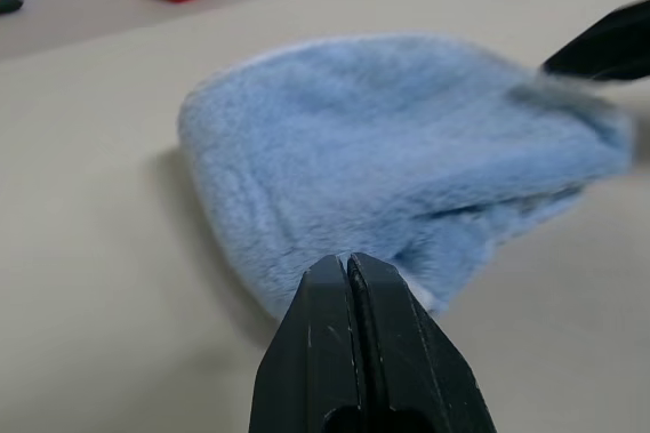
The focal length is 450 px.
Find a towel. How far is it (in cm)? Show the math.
Position in the image: (412, 151)
Opposite edges: (195, 180), (626, 168)
Size in the image = √((626 − 195)² + (180 − 168)²) = 431 px
Physical size ≈ 16.6 cm
Distance = focal length × physical size / size in the image = 450 × 16.6 / 431 = 17.3 cm
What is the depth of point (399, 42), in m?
0.200
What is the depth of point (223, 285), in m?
0.162
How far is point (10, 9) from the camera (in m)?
0.451
